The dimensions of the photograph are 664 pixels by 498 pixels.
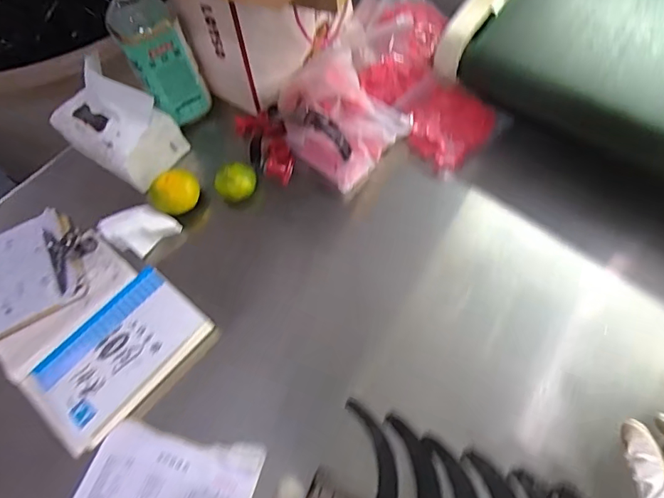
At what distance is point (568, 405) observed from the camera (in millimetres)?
523

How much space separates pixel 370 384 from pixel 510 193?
0.32 m

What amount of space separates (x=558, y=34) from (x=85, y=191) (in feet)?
2.57

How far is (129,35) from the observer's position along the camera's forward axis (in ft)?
2.02

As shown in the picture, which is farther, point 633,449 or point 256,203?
point 256,203

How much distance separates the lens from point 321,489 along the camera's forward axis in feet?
1.50

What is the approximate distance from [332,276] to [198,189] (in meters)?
0.22

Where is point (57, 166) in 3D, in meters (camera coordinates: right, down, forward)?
(-0.430, -0.131, 0.784)

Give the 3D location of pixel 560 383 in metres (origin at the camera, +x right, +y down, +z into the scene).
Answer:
(0.253, 0.148, 0.533)

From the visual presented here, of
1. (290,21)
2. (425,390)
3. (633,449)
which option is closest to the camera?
(633,449)

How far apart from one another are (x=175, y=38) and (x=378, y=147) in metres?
0.30

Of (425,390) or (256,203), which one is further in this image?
(256,203)

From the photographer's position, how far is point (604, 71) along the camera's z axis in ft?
1.86

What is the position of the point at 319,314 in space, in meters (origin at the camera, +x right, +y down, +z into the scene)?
(-0.014, 0.079, 0.607)

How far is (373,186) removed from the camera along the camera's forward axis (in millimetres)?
673

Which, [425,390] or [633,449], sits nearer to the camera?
[633,449]

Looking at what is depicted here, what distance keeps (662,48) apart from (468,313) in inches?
15.71

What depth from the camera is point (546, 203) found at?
2.088ft

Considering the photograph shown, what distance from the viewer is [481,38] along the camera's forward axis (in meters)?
0.62

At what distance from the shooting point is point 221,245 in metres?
0.66

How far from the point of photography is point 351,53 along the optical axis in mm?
705

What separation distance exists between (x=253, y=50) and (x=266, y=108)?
95 millimetres

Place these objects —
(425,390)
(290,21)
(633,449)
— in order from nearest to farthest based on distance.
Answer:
1. (633,449)
2. (425,390)
3. (290,21)
